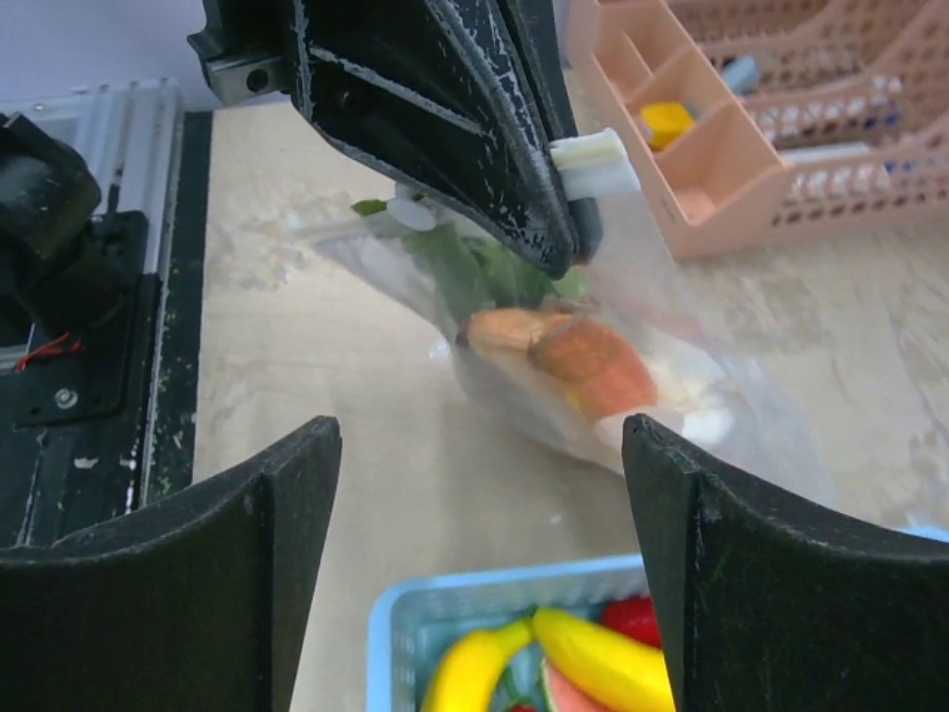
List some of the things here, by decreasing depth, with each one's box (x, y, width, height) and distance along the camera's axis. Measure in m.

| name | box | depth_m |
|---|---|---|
| yellow block | [641, 102, 54, 48] | 0.510 |
| orange plastic basket | [566, 0, 383, 258] | 0.504 |
| blue plastic bin | [366, 555, 281, 157] | 0.304 |
| yellow toy banana | [421, 619, 111, 93] | 0.294 |
| yellow toy banana | [531, 608, 144, 104] | 0.289 |

